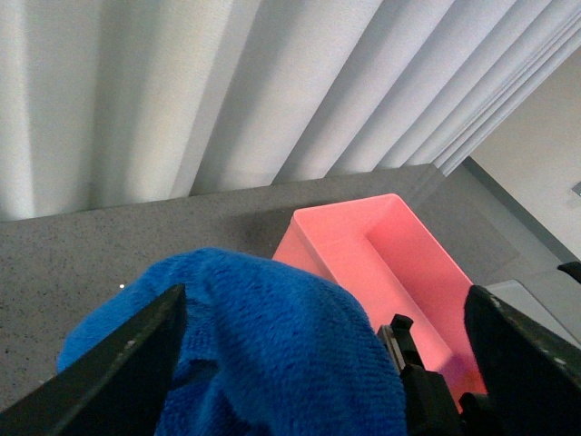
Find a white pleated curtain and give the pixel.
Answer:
[227,92]

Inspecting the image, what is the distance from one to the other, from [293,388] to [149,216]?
462 mm

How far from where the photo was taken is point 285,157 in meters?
0.634

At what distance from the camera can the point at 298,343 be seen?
101 millimetres

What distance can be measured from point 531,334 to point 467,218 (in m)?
1.021

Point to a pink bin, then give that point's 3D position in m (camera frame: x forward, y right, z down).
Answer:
[390, 264], at (0.640, 0.178, 0.072)

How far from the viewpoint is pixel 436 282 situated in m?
0.578

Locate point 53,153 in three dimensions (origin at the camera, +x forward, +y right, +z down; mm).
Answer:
(376, -248, -74)

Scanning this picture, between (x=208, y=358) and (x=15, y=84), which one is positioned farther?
(x=15, y=84)

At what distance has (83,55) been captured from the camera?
32.9 cm

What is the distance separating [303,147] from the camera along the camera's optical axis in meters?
0.688

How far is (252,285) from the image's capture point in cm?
11.5

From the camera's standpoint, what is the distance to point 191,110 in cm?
40.4

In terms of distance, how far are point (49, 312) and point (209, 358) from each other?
1.131ft

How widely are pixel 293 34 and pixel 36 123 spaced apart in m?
0.303

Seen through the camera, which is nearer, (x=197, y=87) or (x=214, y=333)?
(x=214, y=333)

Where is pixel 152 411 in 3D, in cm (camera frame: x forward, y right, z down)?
(8.3, -3.2, 4.3)

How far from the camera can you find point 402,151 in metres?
0.951

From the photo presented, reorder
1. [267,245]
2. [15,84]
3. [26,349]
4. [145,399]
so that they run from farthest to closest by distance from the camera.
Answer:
1. [267,245]
2. [26,349]
3. [15,84]
4. [145,399]
